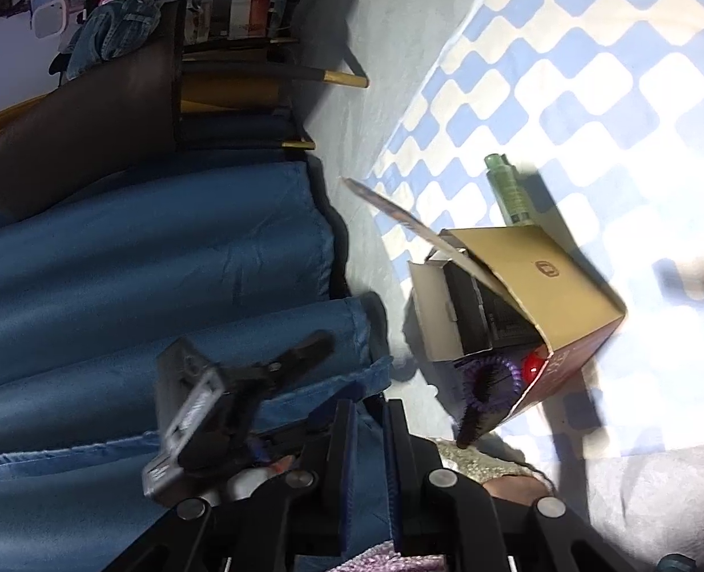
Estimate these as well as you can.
Depth reading at point 579,303 in millimetres? No need to be exact.
=> 295
Depth reading at point 573,456 in millimetres? No need to be exact.
=> 367
Depth reading at point 622,371 in millimetres? No need to be exact.
=> 302
Depth reading at point 394,278 in millimetres? No need to be exact.
=> 722
